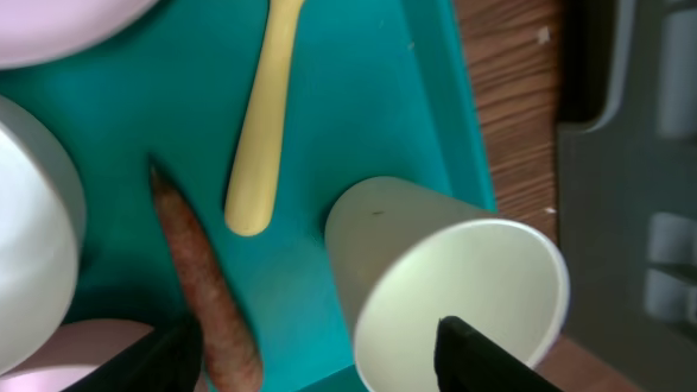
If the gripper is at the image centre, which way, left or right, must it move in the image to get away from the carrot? Right
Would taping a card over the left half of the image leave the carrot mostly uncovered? No
